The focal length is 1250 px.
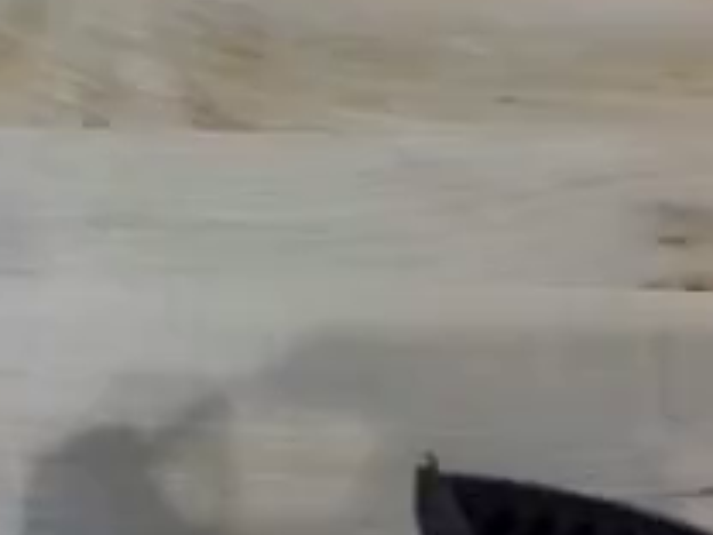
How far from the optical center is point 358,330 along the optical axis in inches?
15.28

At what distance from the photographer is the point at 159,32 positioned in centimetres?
39.5

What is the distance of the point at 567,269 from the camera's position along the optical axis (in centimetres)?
39.7

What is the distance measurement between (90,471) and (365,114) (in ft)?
0.453

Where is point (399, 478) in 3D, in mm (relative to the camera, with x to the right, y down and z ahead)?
(12, 64, 383)

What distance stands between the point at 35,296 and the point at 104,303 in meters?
0.021

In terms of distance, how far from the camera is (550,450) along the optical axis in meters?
0.389

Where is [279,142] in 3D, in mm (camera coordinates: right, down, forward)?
(-25, -38, 394)

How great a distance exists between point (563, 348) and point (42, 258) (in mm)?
160

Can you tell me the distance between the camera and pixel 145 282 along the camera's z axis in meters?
0.383

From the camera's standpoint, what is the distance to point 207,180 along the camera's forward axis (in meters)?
0.390

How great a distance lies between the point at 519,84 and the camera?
1.327 feet

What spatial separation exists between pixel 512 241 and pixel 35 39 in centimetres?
16.0

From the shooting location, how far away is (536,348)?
0.393 metres

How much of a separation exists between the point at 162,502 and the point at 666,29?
0.210m

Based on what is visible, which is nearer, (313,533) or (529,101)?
(313,533)

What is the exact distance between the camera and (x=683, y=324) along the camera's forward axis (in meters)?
0.399

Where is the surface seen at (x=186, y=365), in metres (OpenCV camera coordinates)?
(-0.052, 0.030, 0.381)

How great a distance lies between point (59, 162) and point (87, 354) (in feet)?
0.200
